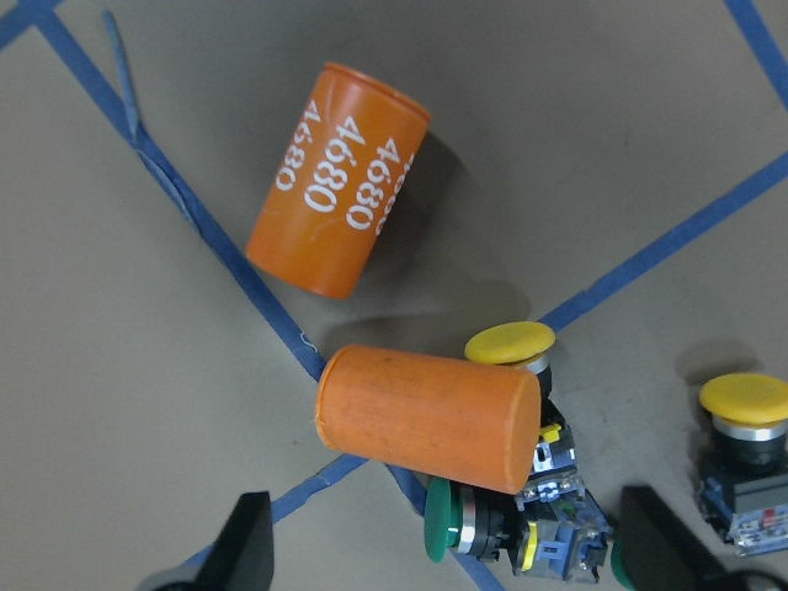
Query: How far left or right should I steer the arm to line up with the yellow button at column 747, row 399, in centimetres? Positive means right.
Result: +14.1
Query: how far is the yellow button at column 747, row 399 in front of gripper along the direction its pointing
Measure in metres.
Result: 0.093
